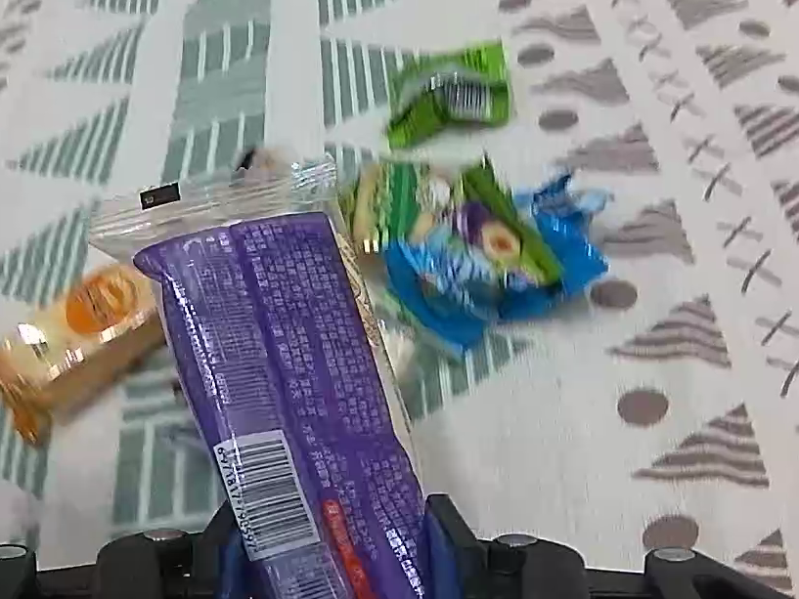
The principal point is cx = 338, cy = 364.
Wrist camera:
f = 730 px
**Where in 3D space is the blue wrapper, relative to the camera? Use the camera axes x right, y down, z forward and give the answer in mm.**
(45, -18, 236)

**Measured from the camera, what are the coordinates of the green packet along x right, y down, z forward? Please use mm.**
(46, -103, 303)

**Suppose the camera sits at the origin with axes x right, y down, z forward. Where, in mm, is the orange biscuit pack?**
(-104, 5, 269)

